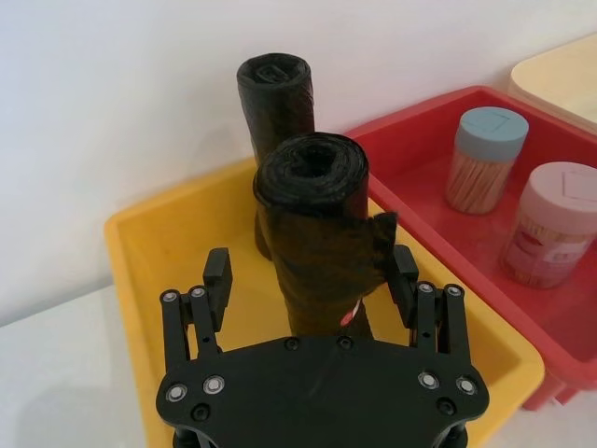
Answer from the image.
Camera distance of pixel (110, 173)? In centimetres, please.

27.7 centimetres

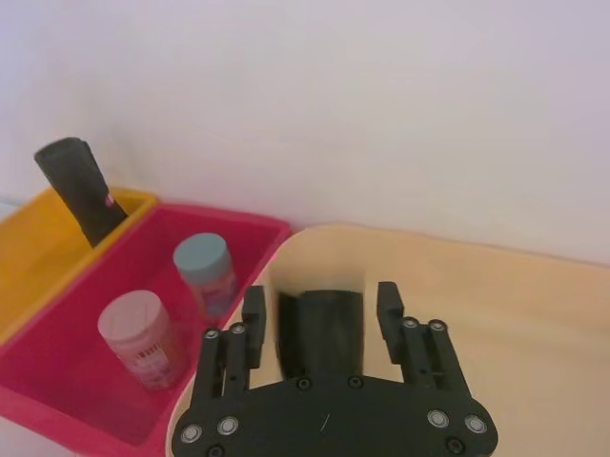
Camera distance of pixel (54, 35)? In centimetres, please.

38.5 centimetres

